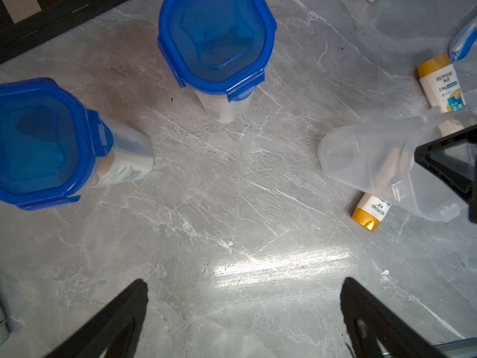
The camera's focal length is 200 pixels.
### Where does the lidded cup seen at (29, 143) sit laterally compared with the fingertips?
For the lidded cup: 6.0 inches to the left.

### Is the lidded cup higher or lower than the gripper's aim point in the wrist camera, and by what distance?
Roughly 1.7 inches up.

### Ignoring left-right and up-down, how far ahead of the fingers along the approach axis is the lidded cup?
3.0 inches.

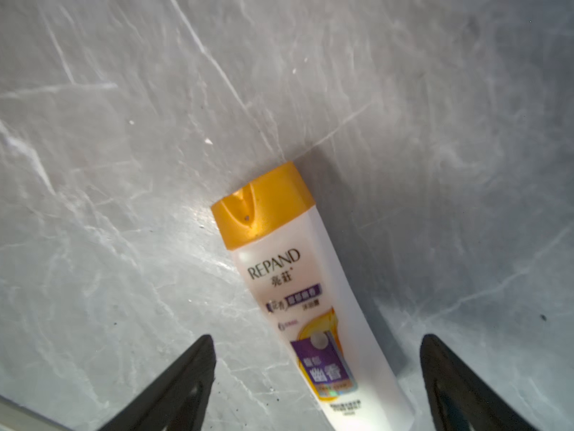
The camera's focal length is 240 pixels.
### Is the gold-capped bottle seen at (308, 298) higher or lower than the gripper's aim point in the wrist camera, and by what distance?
Roughly 0.7 inches up.

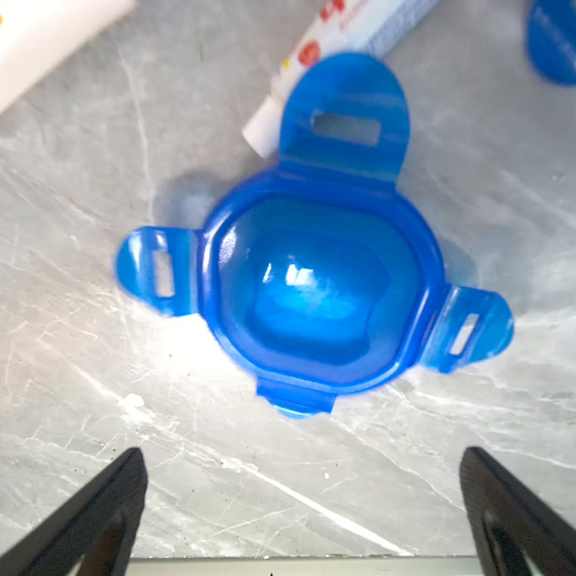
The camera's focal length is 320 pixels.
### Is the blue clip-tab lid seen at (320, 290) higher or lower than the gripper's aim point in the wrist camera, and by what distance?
Roughly 1.4 inches up.

